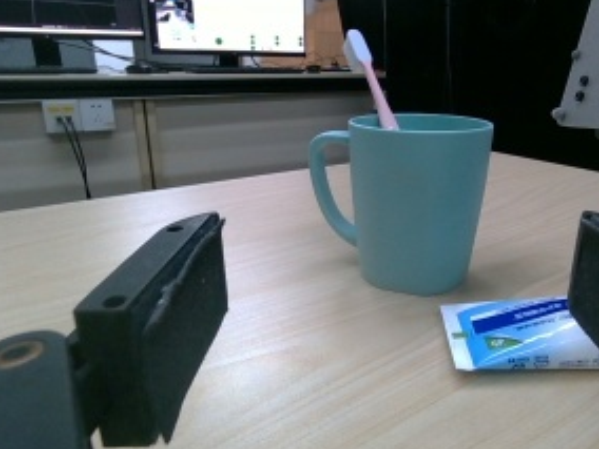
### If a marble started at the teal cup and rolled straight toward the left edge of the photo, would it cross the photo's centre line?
yes

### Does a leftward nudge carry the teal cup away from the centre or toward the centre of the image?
toward the centre

